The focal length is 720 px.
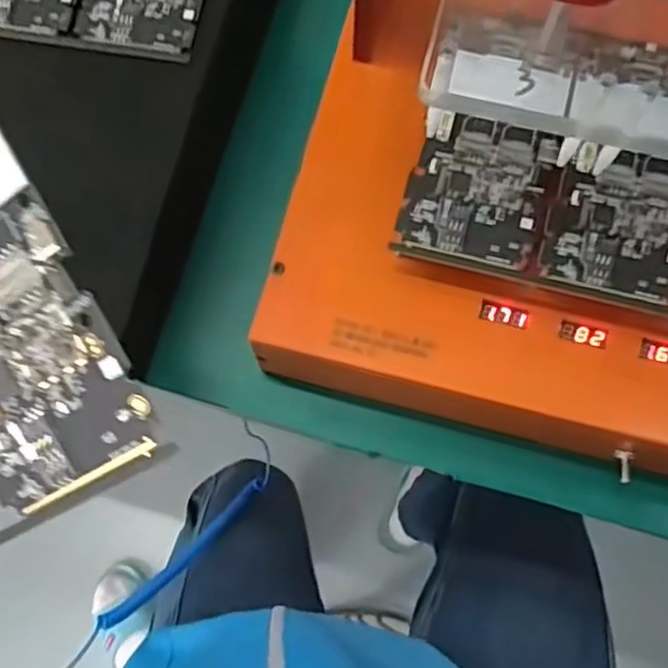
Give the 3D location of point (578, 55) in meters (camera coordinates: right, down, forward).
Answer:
(0.122, -0.139, 0.374)

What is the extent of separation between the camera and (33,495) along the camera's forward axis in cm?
21.0

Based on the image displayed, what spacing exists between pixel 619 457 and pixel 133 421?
27.1cm

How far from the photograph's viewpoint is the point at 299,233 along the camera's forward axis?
1.246 ft

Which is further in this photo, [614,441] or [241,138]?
[241,138]

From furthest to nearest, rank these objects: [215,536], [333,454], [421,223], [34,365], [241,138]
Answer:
[333,454] → [215,536] → [241,138] → [421,223] → [34,365]

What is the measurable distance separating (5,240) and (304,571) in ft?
1.862

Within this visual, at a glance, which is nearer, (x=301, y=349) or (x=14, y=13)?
(x=301, y=349)

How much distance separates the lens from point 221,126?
0.449 metres

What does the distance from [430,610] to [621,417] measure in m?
0.293

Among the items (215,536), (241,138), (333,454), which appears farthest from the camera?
(333,454)

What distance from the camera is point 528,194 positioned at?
357mm

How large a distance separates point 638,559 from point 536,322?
807 mm

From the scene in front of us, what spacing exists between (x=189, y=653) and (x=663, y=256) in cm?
39.6

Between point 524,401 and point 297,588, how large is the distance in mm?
401

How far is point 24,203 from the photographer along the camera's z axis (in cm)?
19.5

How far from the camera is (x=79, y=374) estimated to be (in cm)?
19.9

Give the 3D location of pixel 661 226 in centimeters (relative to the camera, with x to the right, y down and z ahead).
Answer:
(15.5, -5.0, 35.1)

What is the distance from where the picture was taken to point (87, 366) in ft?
0.647

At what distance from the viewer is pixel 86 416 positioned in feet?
0.657

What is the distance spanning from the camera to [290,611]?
18.17 inches

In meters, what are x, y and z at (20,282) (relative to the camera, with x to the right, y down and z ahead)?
(-0.087, -0.014, 0.198)
